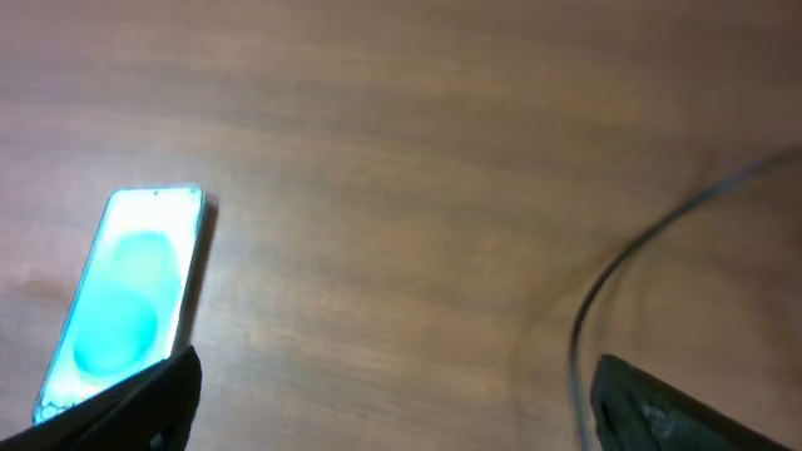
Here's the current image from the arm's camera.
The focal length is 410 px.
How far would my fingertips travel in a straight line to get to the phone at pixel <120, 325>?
0.208 meters
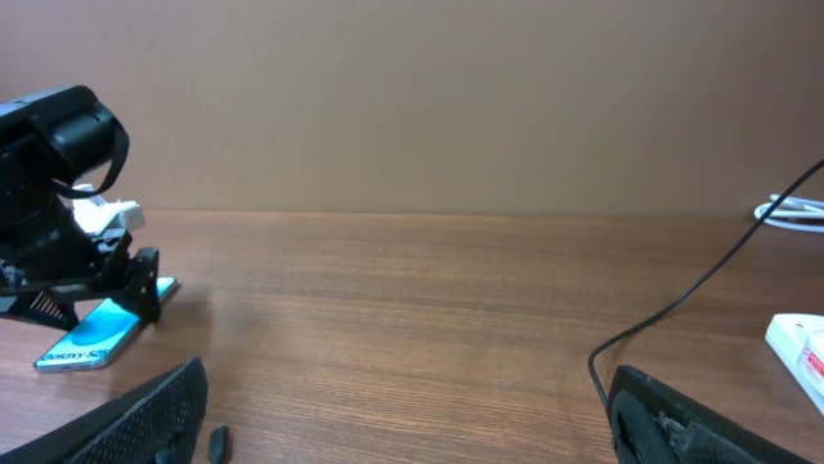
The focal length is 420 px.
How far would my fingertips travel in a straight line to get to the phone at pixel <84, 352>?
0.429 meters
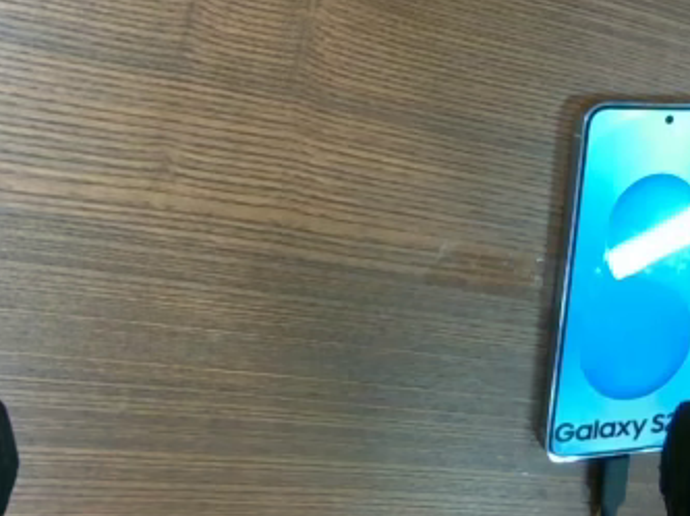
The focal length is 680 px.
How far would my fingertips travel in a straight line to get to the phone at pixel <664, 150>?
0.202 meters
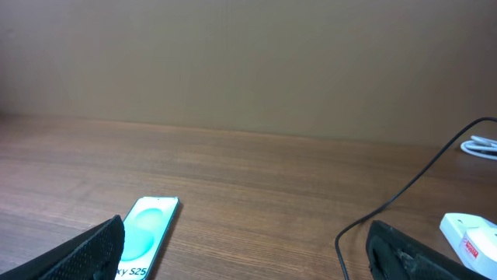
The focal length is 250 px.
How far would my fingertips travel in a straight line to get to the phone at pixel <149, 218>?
0.306 meters
